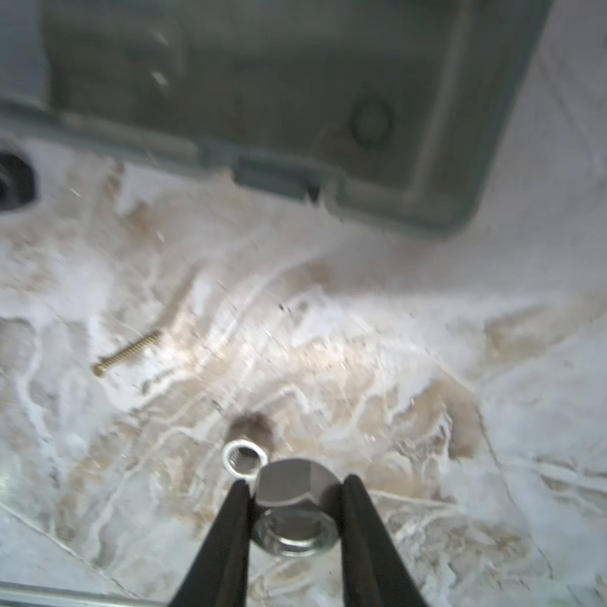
> To reach the black nut @ column 1, row 173, which way would the silver nut @ column 298, row 489 need to slide across the image, right or left?
left
> Which way must the brass screw move to reach the black nut @ column 1, row 173, left or right?
left
> Which way does the brass screw need to move relative to the camera to reach the silver nut @ column 298, row 489, farther or closer?
closer
> Tell me: is the silver nut @ column 298, row 489 closer to or farther from the camera than the black nut @ column 1, row 173?
closer
> At a 4 centimeters opening, is the silver nut @ column 298, row 489 narrow enough for the gripper fingers?
yes
